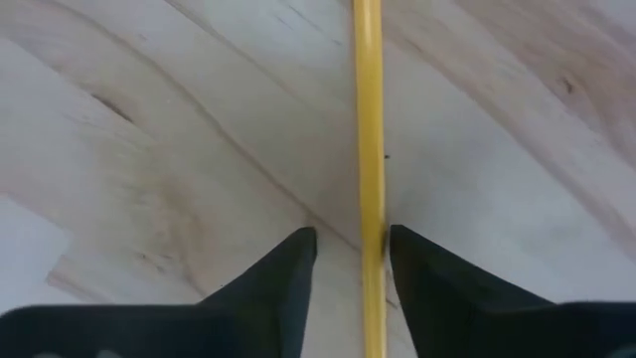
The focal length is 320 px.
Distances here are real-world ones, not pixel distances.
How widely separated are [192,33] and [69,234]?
0.074 meters

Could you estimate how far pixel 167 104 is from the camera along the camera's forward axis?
0.303 ft

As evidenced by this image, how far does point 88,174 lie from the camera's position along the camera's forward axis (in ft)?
0.318

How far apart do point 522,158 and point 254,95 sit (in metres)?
0.083

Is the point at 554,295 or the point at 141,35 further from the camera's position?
the point at 554,295

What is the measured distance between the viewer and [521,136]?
0.097m

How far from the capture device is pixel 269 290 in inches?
2.51

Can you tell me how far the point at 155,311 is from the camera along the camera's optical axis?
3.6 centimetres

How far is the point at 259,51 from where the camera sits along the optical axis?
0.294ft

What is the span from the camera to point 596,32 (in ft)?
0.296

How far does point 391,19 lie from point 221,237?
0.082 metres

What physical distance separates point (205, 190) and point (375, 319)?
71 millimetres

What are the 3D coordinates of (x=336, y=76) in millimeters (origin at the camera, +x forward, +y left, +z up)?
(92, -5, 30)

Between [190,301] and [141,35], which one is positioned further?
[190,301]

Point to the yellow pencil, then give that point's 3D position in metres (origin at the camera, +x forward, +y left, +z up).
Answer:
[368, 149], at (0.096, -0.015, 0.009)

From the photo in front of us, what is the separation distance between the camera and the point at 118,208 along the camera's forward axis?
100 mm

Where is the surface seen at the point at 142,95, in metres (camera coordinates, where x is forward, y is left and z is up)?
(0.092, 0.051, 0.024)
